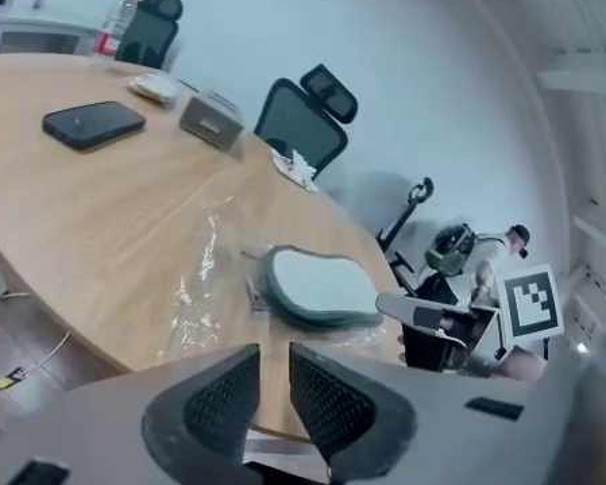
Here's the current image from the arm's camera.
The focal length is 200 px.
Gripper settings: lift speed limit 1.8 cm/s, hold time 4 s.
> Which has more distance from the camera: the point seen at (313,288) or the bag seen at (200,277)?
point seen at (313,288)
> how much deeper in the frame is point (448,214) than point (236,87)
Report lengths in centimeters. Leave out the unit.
48.9
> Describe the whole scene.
A wooden table holds a dark phone, a small boxy item, clear plastic wrapping and a pale, rounded object with a dark green rim. Dark office chairs stand behind it against a white wall. On the right, a person in a cap is near a scooter, and another gripper with a square black-and-white marker reaches over the table.
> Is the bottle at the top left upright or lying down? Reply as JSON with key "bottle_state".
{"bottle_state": "upright"}
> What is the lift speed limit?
The lift speed limit is 1.8 cm/s.
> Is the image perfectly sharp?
No, it looks somewhat soft and hazy, especially toward the edges.
